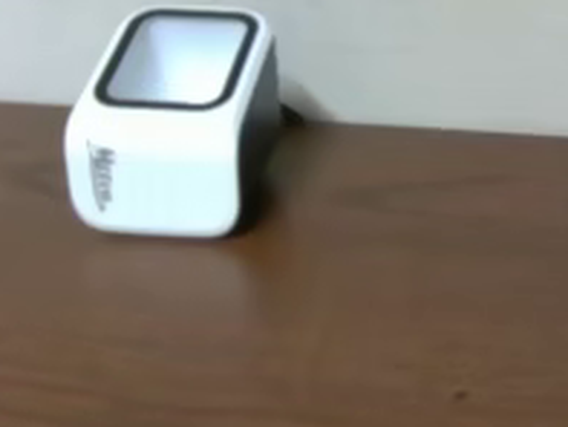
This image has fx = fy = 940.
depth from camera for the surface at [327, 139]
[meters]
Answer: 0.604
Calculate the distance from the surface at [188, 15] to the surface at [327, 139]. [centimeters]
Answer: 11.2
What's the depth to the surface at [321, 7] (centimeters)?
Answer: 59.7
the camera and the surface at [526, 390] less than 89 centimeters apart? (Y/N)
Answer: Y.
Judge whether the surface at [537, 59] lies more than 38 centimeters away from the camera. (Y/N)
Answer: Y.
